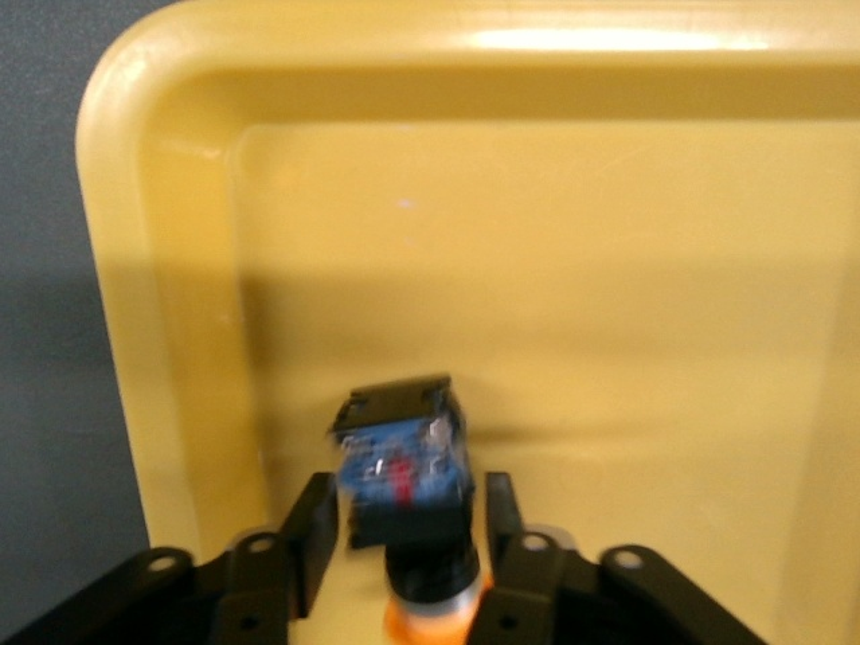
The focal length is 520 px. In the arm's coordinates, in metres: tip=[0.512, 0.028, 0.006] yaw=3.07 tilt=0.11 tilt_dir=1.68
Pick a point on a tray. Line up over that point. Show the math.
Tray: pixel (605, 269)
Going straight down, the gripper lands at: (399, 513)
Offset right in the image ≈ 0.065 m
Offset up in the image ≈ 0.075 m
Image right, in the arm's axes = (cos(yaw), sin(yaw)) = (cos(3.07), sin(3.07)) = (-0.997, 0.072)
Image up, in the arm's axes = (-sin(yaw), cos(yaw)) = (-0.072, -0.997)
Move = offset right × image right + offset up × image up = 0.065 × (-0.997, 0.072) + 0.075 × (-0.072, -0.997) = (-0.070, -0.070) m
Goal = tip + move = (0.512, 0.028) + (-0.070, -0.070) = (0.442, -0.042) m
Distance to move = √((-0.070)² + (-0.070)²) = 0.099 m
Lined up before the move (within 0.02 m)? 0.099 ≥ 0.02, so no
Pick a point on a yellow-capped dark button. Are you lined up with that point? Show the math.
Yellow-capped dark button: pixel (401, 470)
Going straight down, the gripper lands at: (399, 513)
Offset right in the image ≈ 0.001 m
Offset up in the image ≈ 0.026 m
Image right, in the arm's axes = (cos(yaw), sin(yaw)) = (cos(3.07), sin(3.07)) = (-0.997, 0.072)
Image up, in the arm's axes = (-sin(yaw), cos(yaw)) = (-0.072, -0.997)
Move = offset right × image right + offset up × image up = 0.001 × (-0.997, 0.072) + 0.026 × (-0.072, -0.997) = (-0.003, -0.026) m
Goal = tip + move = (0.512, 0.028) + (-0.003, -0.026) = (0.509, 0.002) m
Distance to move = √((-0.003)² + (-0.026)²) = 0.026 m
Lined up (within 0.02 m)? 0.026 ≥ 0.02, so no
